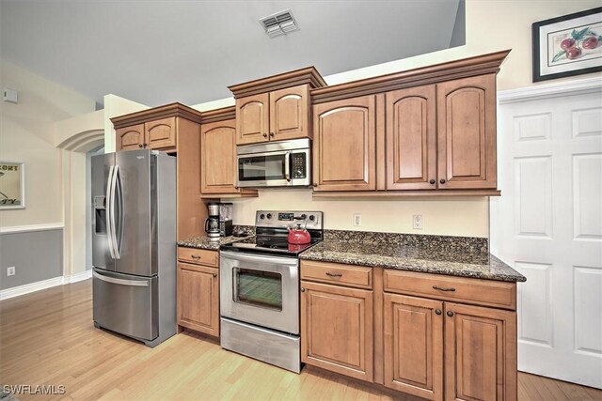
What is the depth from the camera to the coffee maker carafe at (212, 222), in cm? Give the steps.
Edges: (211, 203), (212, 238)
Real size across the view ≈ 38.2 cm
Size in pixels = √((212 − 211)² + (238 − 203)²) = 35 px
Focal length ≈ 250 px
Depth = focal length × real size / size in pixels = 250 × 38.2 / 35 = 272.9 cm
